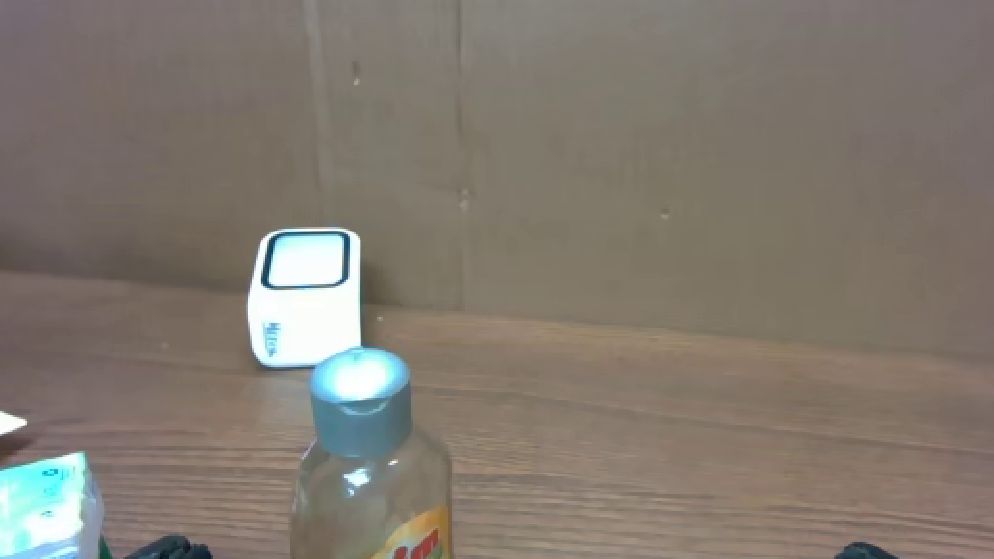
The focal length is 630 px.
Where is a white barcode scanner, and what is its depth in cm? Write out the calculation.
Position in the image: (304, 275)
Edges: (248, 298), (357, 295)
Size in pixels = √((357 - 248)² + (298 - 295)²) = 109 px
Physical size ≈ 8.8 cm
Distance from the camera = focal length · physical size / size in pixels = 630 · 8.8 / 109 = 50.9 cm
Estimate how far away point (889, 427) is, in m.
0.474
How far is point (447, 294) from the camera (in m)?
0.653
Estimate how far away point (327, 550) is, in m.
0.200
